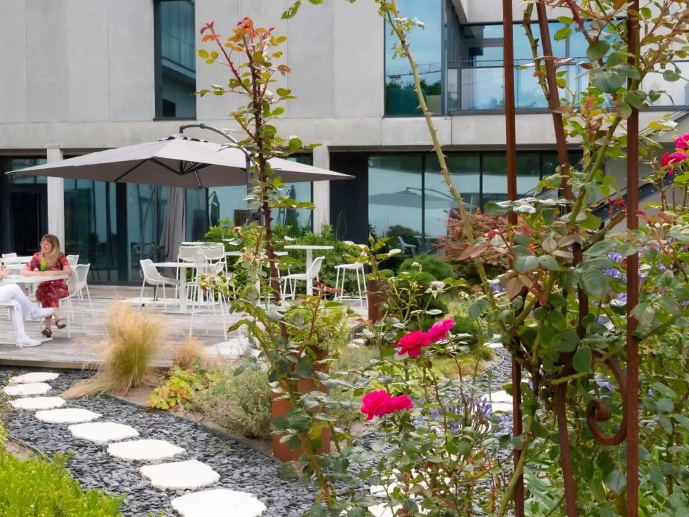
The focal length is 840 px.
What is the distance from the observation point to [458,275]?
13.8 m

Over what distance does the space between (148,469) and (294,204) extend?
2.92 m

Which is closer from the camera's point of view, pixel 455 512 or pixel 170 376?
pixel 455 512

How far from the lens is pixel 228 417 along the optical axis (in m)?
5.26

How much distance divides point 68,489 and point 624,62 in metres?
2.44

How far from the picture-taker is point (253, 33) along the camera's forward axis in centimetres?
207

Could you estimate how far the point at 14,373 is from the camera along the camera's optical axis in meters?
7.46

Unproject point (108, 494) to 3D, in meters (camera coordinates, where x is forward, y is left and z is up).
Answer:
(4.04, 1.16, -1.15)

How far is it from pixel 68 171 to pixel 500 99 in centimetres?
833

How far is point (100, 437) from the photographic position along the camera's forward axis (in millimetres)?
5099

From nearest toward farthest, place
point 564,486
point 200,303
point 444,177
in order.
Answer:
point 564,486 → point 444,177 → point 200,303

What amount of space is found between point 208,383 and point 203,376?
18cm

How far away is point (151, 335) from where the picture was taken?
663 cm

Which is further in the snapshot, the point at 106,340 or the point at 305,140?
the point at 305,140

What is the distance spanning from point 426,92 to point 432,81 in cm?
23

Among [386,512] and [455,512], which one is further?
[386,512]

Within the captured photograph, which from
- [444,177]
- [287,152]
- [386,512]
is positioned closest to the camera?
[444,177]

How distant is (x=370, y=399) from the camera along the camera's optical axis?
1.68m

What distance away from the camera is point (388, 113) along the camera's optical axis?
15243 mm

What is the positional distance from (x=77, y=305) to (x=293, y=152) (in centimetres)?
1191

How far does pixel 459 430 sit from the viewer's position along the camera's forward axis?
1966 millimetres

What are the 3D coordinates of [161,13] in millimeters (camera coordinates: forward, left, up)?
(16123, 3487, 4666)

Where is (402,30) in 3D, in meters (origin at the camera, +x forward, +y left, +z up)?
(1.70, -0.11, 0.45)
